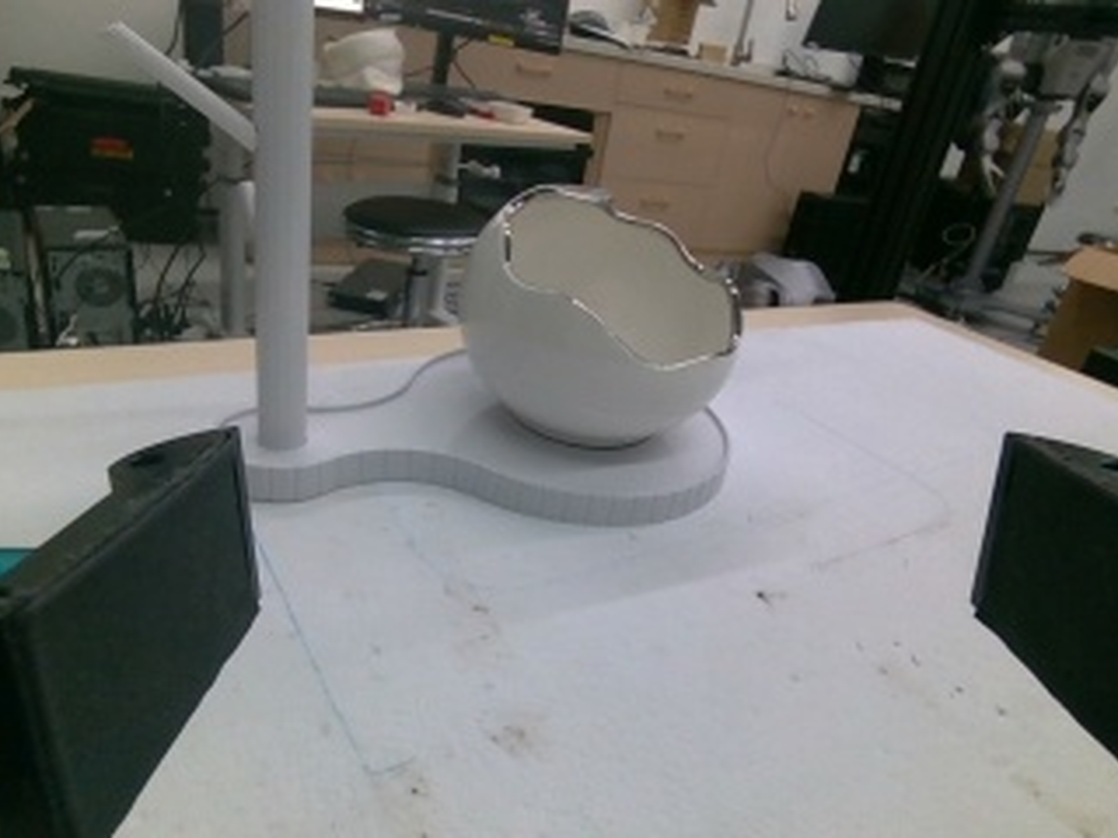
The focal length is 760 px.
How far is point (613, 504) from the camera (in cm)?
32.8
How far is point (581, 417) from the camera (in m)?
0.326
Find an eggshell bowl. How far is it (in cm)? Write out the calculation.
Location: (637, 361)
Edge pixels: (471, 257), (715, 394)
Apparent size = √((715 - 471)² + (394 - 257)²) = 280 px
Real size ≈ 12.4 cm
Distance from the camera = focal length · real size / apparent size = 760 · 12.4 / 280 = 33.7 cm
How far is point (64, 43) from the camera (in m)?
2.430
